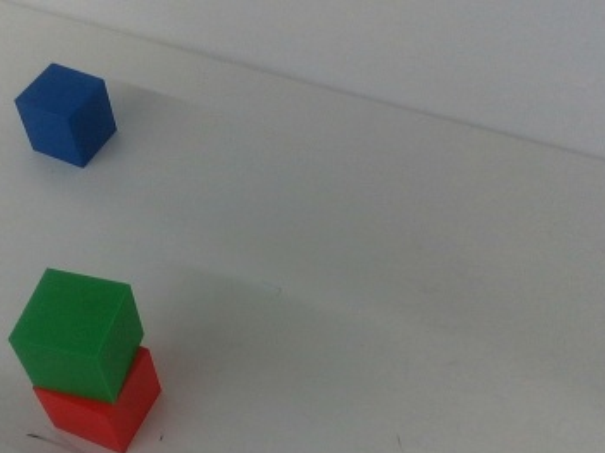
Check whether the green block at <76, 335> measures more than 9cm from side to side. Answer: No.
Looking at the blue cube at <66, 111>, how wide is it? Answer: 8.2cm.
